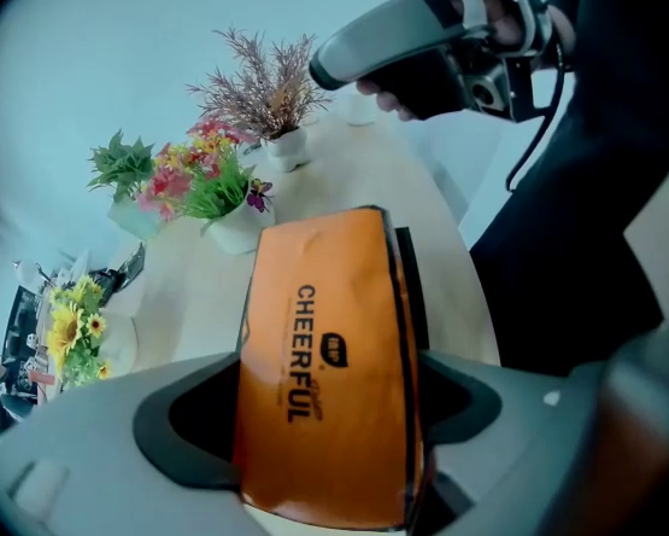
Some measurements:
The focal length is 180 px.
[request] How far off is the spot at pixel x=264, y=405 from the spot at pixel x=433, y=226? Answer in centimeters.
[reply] 28.5 centimetres
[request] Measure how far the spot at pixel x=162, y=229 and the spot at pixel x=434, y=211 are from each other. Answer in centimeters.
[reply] 64.2 centimetres
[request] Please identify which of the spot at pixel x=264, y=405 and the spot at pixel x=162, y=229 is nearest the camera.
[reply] the spot at pixel x=264, y=405
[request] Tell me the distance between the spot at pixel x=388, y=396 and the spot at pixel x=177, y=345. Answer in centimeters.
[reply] 31.8 centimetres
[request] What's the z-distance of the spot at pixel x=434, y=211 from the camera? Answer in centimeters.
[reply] 26.3 centimetres
